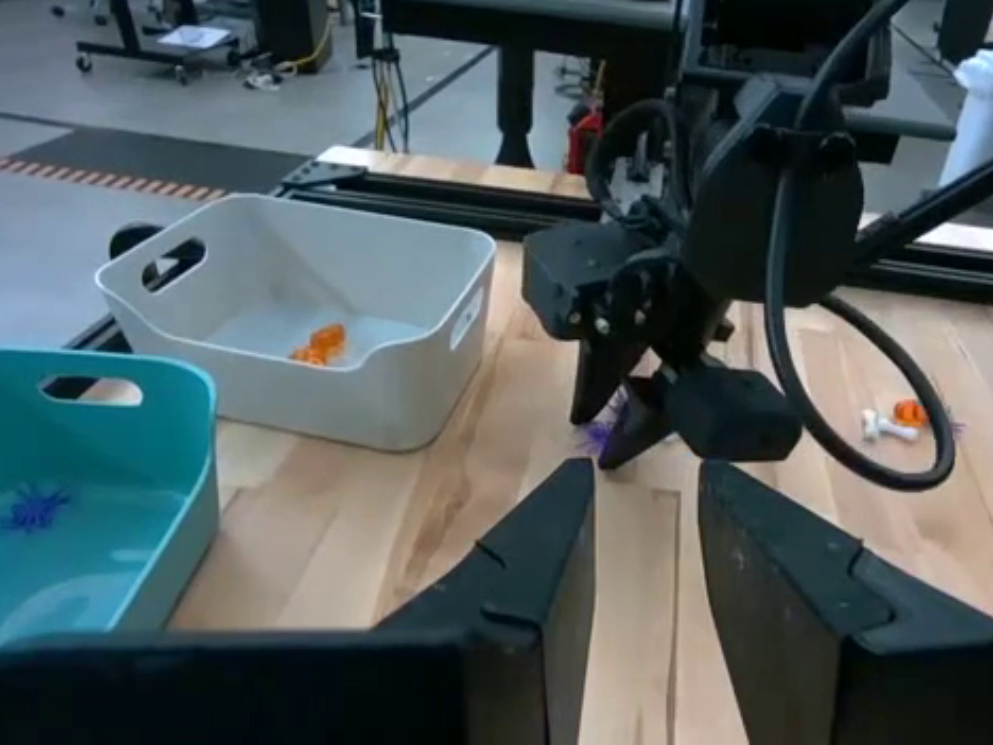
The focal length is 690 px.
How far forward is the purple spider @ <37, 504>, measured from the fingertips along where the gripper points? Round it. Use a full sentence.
Along where the gripper points, the separation between its tips and the purple spider @ <37, 504> is 0.19 m.
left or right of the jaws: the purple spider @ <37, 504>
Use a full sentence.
Horizontally, the purple spider @ <37, 504> is offset from the gripper to the left.
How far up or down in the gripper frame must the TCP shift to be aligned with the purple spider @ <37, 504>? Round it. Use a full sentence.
In gripper coordinates, the vertical delta from the gripper's pointing axis to the purple spider @ <37, 504> is 0.12 m down.
